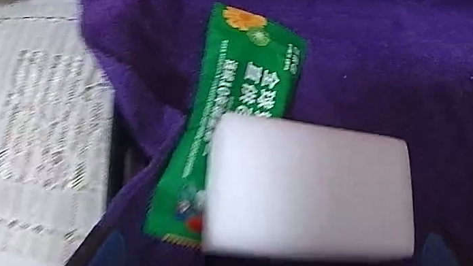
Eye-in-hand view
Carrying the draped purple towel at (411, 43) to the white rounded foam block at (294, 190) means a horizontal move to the left in the frame.
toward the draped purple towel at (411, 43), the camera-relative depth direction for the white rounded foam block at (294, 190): farther
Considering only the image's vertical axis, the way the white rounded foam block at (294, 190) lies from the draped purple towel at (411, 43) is down.
